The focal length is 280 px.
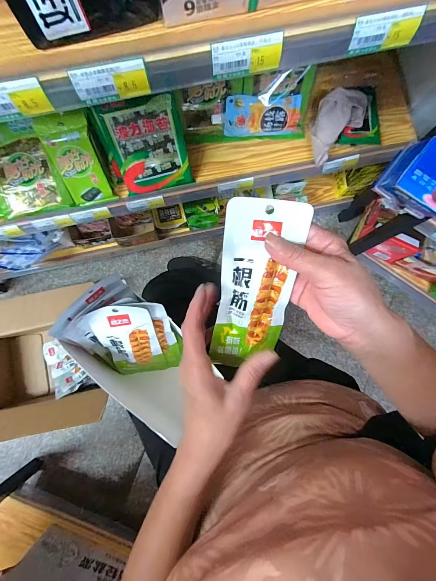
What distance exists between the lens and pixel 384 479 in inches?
8.97

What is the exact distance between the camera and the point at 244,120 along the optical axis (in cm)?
55.8

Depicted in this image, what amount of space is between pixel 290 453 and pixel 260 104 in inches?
23.22

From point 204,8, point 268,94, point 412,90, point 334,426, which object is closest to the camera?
point 204,8

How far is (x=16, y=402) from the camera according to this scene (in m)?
0.88

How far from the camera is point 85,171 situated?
0.54 metres

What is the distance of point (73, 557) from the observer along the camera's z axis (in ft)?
2.29

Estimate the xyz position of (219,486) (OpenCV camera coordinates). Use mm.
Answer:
(2, 232, 332)

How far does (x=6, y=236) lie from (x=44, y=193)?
5.89 inches

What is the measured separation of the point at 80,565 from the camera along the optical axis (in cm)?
68.8

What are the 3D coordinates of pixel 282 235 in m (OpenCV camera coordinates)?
(0.057, -0.049, 0.248)

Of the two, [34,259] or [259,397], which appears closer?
[259,397]

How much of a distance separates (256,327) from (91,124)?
475 mm

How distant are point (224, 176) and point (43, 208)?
0.37 m

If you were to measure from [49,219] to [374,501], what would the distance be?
67.6 cm

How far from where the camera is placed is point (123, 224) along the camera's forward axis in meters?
0.83

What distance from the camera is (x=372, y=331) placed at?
9.14 inches

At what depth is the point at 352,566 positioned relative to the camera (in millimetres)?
172

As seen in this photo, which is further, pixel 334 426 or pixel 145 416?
pixel 145 416

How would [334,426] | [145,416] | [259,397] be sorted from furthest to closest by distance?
[145,416], [259,397], [334,426]

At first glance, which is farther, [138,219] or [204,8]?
[138,219]

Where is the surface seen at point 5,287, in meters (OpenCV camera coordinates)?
(-0.724, -0.010, 0.960)

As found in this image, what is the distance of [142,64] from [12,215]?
0.43m
